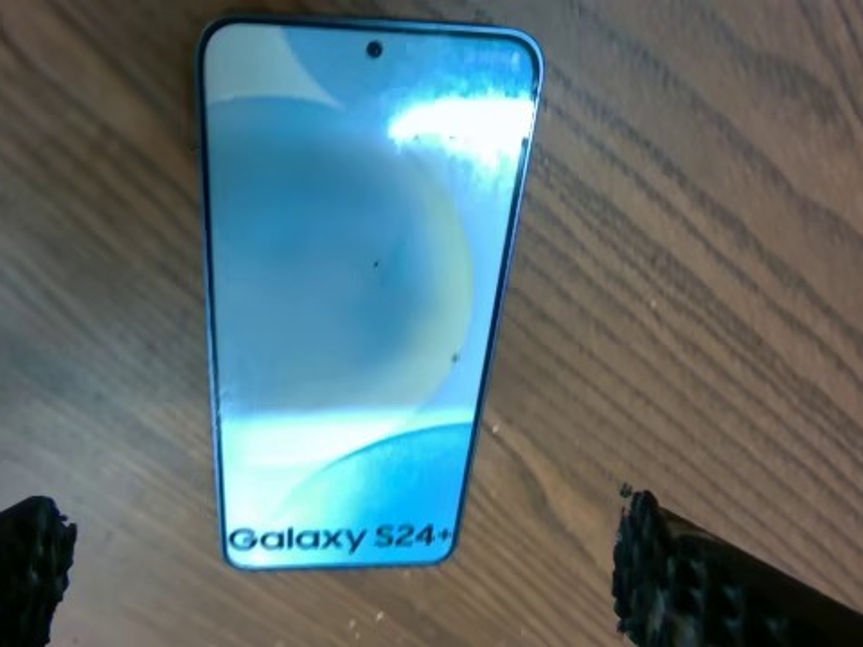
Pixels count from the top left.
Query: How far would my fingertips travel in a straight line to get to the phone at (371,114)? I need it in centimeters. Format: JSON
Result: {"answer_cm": 8.8}
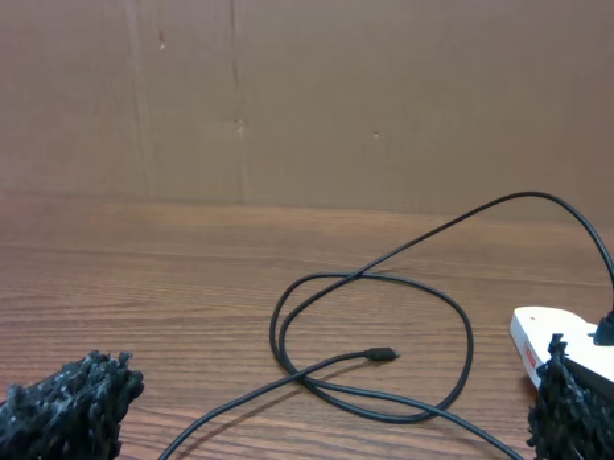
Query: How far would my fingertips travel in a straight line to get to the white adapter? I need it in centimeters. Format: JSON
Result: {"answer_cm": 32.4}
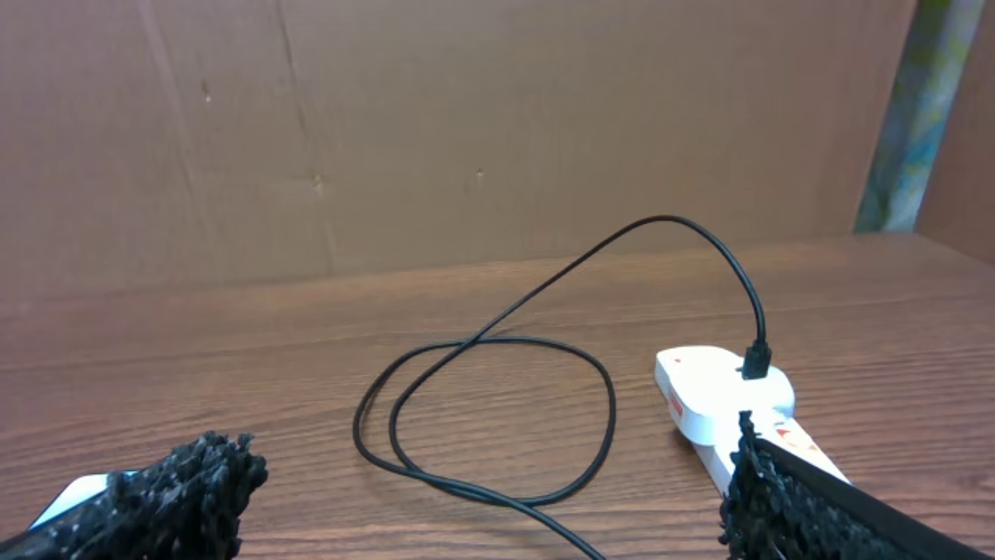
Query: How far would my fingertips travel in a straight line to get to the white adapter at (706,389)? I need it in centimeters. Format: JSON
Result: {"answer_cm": 25.3}
